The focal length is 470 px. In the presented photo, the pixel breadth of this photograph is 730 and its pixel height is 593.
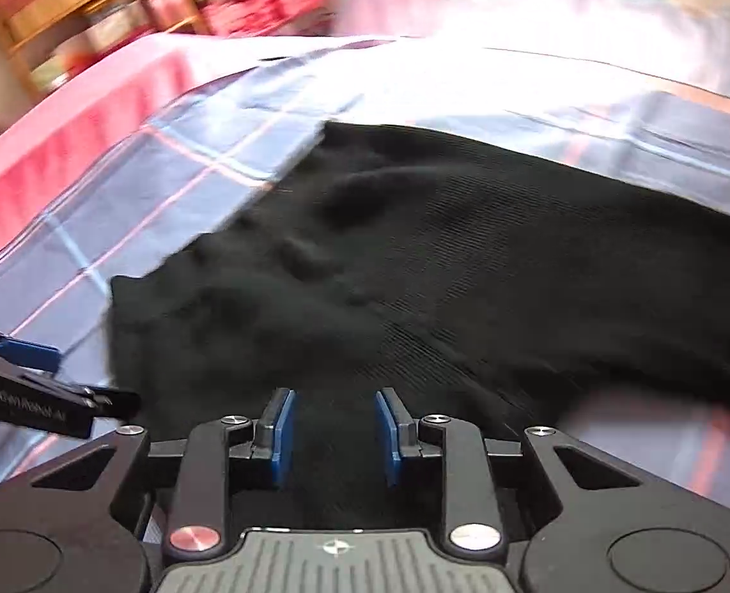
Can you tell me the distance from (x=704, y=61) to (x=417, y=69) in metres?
0.511

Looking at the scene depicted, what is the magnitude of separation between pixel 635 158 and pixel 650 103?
83 millimetres

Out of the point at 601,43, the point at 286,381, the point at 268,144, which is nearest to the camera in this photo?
the point at 286,381

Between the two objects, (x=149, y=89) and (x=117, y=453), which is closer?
(x=117, y=453)

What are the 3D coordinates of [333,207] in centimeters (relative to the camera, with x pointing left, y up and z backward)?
(2.3, 6.6, -35.2)

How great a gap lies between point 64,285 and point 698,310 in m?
0.496

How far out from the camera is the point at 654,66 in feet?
2.022

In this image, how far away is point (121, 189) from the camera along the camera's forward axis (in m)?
0.469

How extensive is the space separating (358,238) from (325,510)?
186 millimetres

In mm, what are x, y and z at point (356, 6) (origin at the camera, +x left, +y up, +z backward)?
(12, 707, -1017)

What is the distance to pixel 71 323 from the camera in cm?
34.7

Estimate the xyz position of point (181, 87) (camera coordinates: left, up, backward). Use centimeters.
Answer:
(24.1, 27.7, -55.8)

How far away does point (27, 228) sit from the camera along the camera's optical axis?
469 mm

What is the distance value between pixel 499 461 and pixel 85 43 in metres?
2.034

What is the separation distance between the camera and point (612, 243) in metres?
0.255

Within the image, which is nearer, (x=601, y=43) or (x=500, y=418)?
(x=500, y=418)

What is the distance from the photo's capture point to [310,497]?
0.212 meters

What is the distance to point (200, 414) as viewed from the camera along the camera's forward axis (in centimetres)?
25.7

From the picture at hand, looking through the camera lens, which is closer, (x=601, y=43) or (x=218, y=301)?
(x=218, y=301)

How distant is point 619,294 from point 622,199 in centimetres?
7.4

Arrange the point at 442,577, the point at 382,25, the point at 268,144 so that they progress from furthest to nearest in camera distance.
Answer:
the point at 382,25
the point at 268,144
the point at 442,577

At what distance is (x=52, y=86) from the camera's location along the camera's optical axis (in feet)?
4.644

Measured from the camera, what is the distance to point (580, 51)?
27.33 inches
